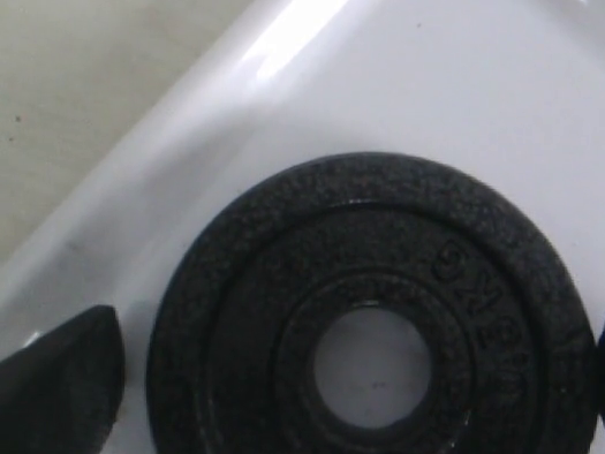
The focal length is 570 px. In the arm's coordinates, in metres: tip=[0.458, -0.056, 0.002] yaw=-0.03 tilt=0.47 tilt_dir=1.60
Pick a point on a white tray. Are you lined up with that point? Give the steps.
White tray: at (542, 68)
Going straight down, the gripper lands at: (363, 343)
Gap right in the image ≈ 0.041 m
Gap up in the image ≈ 0.064 m
Image right, in the arm's axes = (cos(yaw), sin(yaw)) = (cos(-0.03), sin(-0.03)) = (1.000, -0.030)
Image up, in the arm's axes = (-sin(yaw), cos(yaw)) = (0.030, 1.000)
Move = gap right × image right + gap up × image up = 0.041 × (1.000, -0.030) + 0.064 × (0.030, 1.000) = (0.043, 0.063) m
New position = tip + move = (0.458, -0.056) + (0.043, 0.063) = (0.501, 0.007) m
Length of the move = √(0.043² + 0.063²) = 0.076 m
Lined up (within 0.02 m)? 0.076 ≥ 0.02, so no
